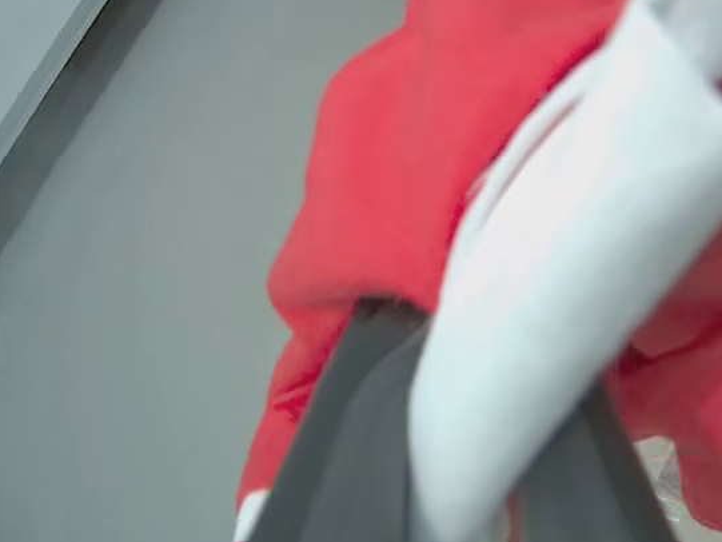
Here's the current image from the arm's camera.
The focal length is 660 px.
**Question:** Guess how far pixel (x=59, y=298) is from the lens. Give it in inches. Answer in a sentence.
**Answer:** The range from the camera to pixel (x=59, y=298) is 25.5in.

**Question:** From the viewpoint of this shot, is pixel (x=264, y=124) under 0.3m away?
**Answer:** nope

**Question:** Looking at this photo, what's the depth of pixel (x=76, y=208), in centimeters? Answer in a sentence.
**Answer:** In this image, the depth of pixel (x=76, y=208) is roughly 66.6cm.

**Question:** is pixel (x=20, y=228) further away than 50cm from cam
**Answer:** yep

